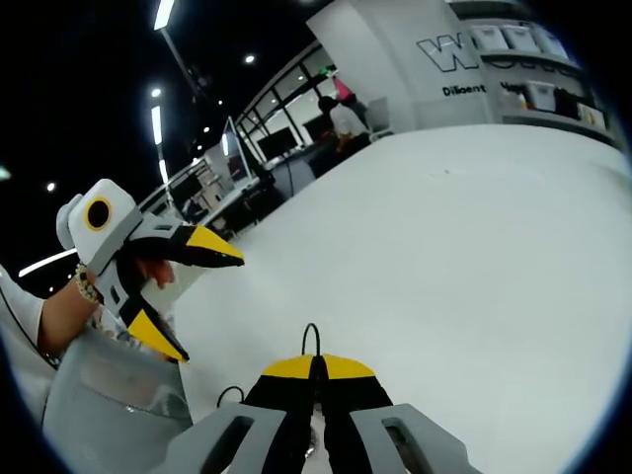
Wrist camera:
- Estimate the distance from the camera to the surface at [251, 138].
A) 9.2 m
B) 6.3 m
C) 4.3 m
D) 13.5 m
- C) 4.3 m
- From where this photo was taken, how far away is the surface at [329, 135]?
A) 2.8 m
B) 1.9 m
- B) 1.9 m
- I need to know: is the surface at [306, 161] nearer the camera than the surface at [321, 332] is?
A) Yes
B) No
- B) No
